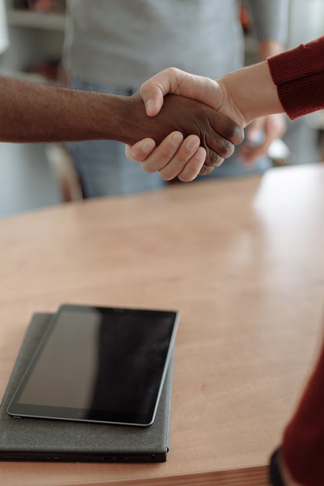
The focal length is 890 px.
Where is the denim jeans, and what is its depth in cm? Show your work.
Pixel: (123, 172)
Edge pixels: (69, 150), (265, 170)
Apparent size = sqrt((265 - 69)**2 + (170 - 150)**2) = 197 px
True size ~ 38.0 cm
Depth = focal length * true size / apparent size = 890 * 38.0 / 197 = 171.7 cm
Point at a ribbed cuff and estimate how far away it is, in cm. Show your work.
Pixel: (290, 65)
Edge pixels: (271, 72), (310, 57)
Apparent size = sqrt((310 - 271)**2 + (72 - 57)**2) = 42 px
True size ~ 5.7 cm
Depth = focal length * true size / apparent size = 890 * 5.7 / 42 = 120.8 cm
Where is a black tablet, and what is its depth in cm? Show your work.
Pixel: (99, 367)
Edge pixels: (8, 405), (174, 335)
Apparent size = sqrt((174 - 8)**2 + (405 - 335)**2) = 180 px
True size ~ 21.3 cm
Depth = focal length * true size / apparent size = 890 * 21.3 / 180 = 105.3 cm
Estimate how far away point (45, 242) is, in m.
1.369
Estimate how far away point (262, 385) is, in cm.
106.0
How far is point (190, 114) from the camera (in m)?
1.301
